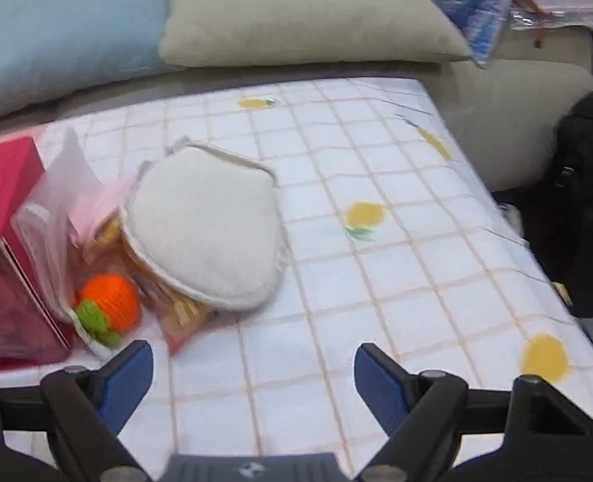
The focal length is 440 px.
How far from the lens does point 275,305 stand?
0.31m

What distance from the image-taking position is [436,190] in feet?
1.31

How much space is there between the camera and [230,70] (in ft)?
1.92

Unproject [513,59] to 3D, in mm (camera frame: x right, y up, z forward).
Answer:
(399, 324, 684)

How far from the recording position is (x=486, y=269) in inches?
12.85

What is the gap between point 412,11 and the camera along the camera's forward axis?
56.5 centimetres

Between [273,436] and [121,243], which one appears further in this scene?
[121,243]

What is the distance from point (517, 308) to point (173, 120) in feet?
1.32

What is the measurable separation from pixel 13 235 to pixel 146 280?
97 mm

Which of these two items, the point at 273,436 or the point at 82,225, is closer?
the point at 273,436

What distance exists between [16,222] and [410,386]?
0.22 meters

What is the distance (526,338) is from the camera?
28.1 cm

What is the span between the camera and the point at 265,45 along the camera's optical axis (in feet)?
1.76

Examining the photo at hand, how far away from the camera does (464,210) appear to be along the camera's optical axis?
0.38 meters

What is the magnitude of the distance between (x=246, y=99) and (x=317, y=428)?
39.8 centimetres

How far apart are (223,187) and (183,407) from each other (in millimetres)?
167

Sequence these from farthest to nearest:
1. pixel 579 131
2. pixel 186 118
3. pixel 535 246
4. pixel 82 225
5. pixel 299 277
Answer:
pixel 535 246, pixel 579 131, pixel 186 118, pixel 299 277, pixel 82 225

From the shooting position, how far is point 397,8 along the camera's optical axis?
0.56 meters

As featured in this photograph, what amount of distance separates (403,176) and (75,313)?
310 millimetres

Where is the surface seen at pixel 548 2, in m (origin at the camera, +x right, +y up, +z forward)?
(0.477, 0.436, 0.637)

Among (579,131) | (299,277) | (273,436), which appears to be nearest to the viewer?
(273,436)

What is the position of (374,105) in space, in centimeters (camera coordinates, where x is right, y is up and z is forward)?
(9.5, 16.1, 50.8)

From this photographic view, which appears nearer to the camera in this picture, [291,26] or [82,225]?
[82,225]
